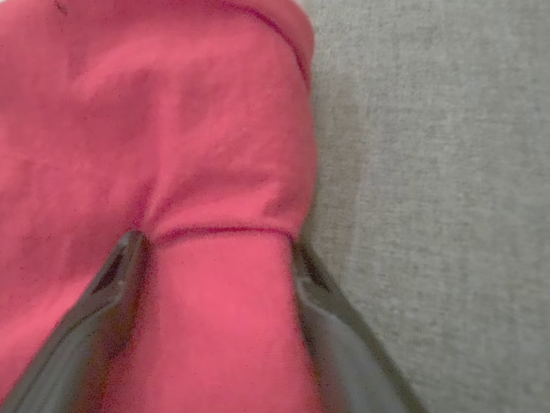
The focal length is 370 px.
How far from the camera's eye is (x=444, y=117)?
130 millimetres

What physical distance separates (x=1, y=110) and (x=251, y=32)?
0.08m

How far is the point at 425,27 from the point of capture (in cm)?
15.1

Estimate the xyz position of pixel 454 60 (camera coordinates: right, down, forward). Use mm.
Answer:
(61, -50, 141)

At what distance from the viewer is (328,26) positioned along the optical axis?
16.0 cm

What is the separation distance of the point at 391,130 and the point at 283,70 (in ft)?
0.14

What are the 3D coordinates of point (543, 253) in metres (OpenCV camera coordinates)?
(0.068, 0.012, 0.107)

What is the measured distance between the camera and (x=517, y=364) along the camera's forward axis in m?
0.10

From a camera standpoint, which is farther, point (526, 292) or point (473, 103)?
point (473, 103)

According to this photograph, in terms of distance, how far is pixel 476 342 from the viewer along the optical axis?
100mm

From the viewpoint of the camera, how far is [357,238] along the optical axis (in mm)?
115

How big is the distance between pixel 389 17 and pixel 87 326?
0.508 feet

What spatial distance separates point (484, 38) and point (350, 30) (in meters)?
0.05

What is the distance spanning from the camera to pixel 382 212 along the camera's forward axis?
118 millimetres

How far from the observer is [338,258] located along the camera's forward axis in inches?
4.45

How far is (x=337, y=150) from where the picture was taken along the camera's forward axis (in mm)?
130

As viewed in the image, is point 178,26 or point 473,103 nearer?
point 178,26

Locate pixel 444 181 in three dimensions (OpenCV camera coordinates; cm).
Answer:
(4.9, -0.7, 12.0)

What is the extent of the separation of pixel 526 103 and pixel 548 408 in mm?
87

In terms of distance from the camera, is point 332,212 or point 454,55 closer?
point 332,212

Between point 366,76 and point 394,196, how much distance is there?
50 mm
